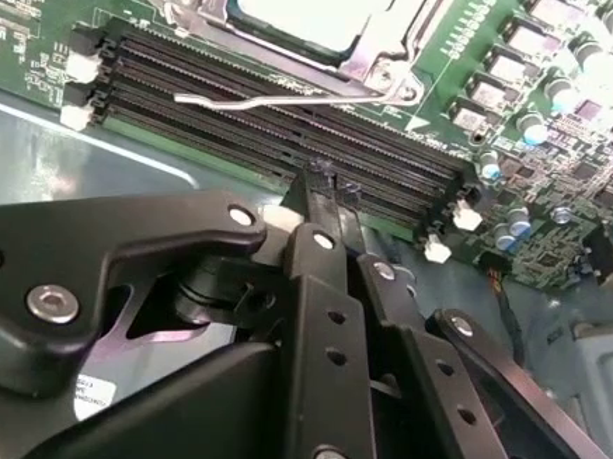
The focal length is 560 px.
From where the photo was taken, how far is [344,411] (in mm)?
72

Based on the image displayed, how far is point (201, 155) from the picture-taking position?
219mm

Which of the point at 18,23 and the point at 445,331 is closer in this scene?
the point at 445,331

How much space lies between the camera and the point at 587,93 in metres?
0.193

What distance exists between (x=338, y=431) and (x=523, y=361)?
0.174 metres

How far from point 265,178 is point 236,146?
0.062ft

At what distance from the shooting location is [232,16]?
0.177 meters

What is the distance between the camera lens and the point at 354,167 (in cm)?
21.7

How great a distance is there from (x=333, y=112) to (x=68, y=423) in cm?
15.5

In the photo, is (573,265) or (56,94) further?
(573,265)

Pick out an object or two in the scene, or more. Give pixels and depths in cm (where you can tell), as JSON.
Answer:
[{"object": "thin wire locking lever", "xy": [250, 101]}, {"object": "cpu cover", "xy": [390, 42], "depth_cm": 18.1}]

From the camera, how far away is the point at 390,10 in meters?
0.172

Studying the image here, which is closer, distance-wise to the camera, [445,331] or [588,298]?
[445,331]

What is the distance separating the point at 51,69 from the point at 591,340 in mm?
220

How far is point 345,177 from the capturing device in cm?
22.0

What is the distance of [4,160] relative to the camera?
0.189 metres

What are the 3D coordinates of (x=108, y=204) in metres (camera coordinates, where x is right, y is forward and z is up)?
(-0.034, 0.093, 0.004)

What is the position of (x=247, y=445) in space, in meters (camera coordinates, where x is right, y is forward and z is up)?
(-0.007, 0.069, -0.027)
